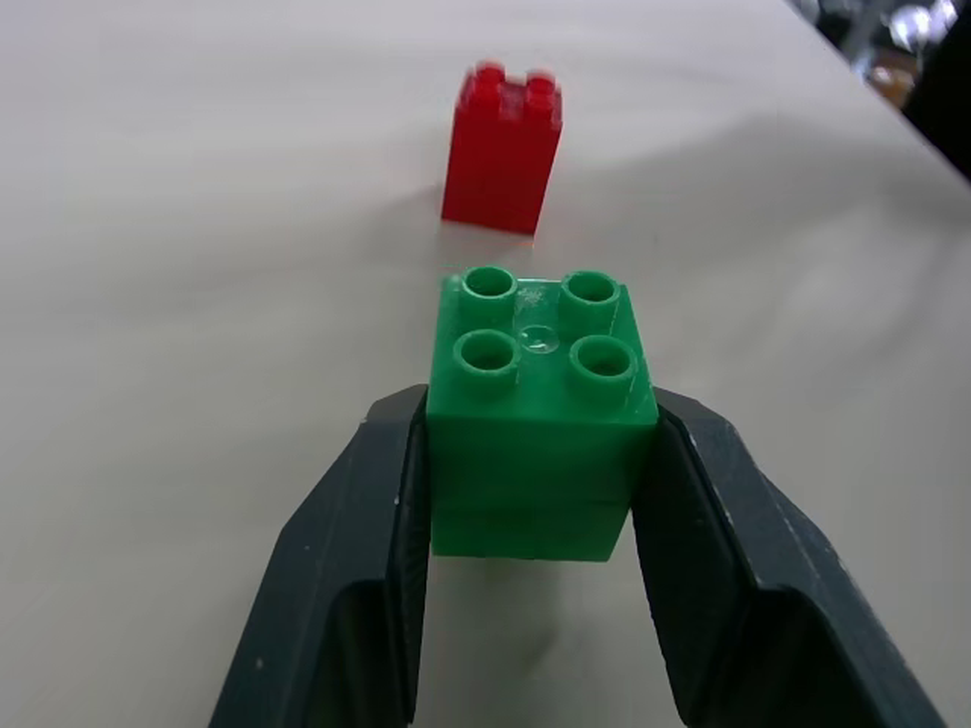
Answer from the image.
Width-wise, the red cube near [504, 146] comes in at 31mm.
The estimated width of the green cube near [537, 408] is 32mm.
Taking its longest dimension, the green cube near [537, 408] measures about 48mm.
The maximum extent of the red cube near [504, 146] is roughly 46mm.
